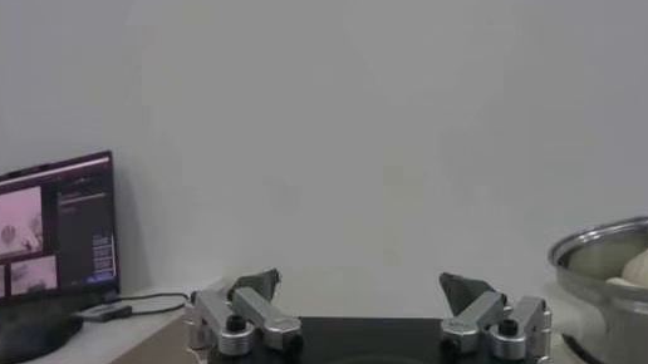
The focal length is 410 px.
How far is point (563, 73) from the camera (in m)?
0.618
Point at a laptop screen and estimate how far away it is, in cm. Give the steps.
Position in the image: (30, 224)
Edge pixels: (21, 169), (42, 299)
Span in the image = √((42 - 21)² + (299 - 169)²) = 132 px
Real span ≈ 24.9 cm
Depth = focal length × real span / span in the image = 410 × 24.9 / 132 = 77.3 cm
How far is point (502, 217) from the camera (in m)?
0.638
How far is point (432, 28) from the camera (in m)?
0.658
